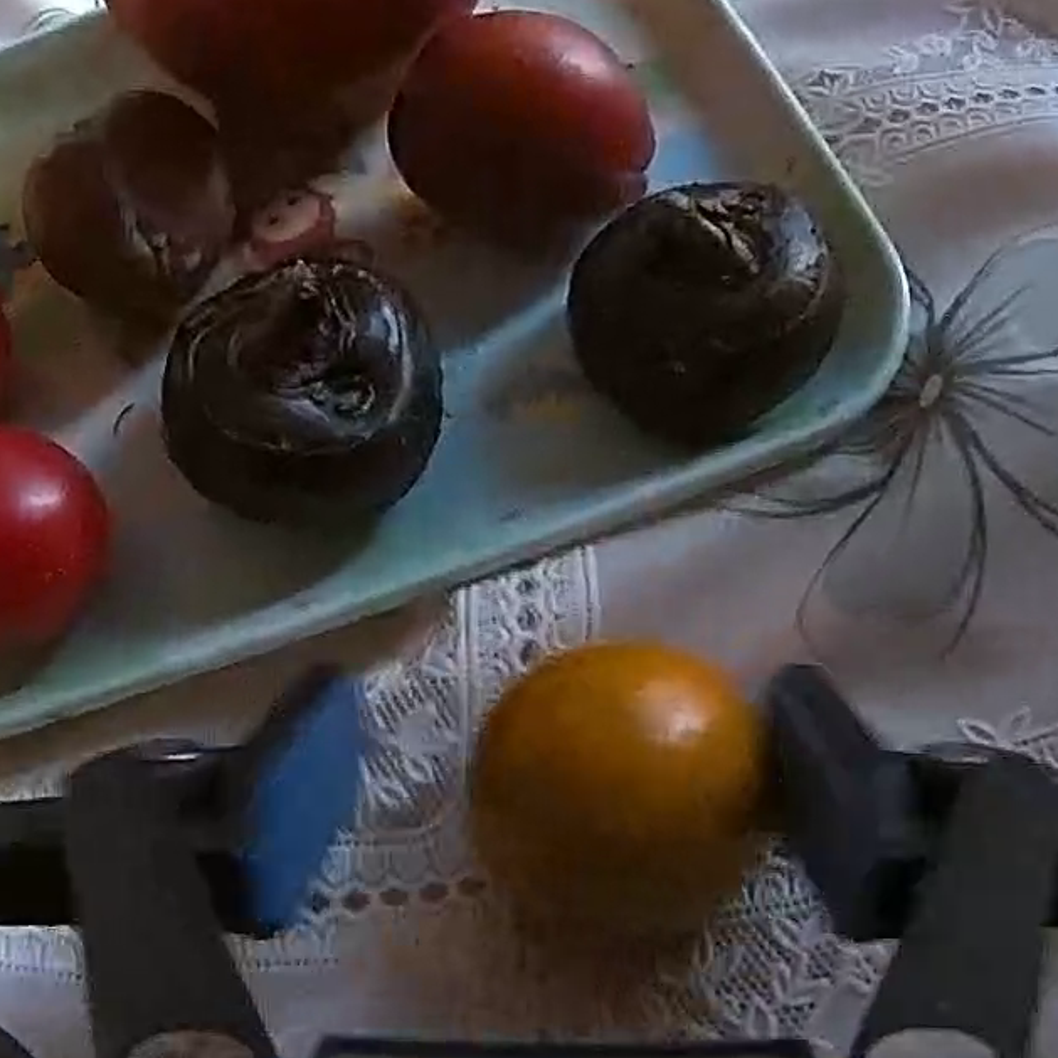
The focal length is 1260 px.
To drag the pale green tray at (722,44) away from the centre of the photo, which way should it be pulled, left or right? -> right
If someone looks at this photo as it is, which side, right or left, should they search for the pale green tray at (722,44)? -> right
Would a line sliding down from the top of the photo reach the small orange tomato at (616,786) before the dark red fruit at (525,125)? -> no
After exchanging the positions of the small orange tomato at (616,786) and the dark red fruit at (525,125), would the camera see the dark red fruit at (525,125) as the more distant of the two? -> no
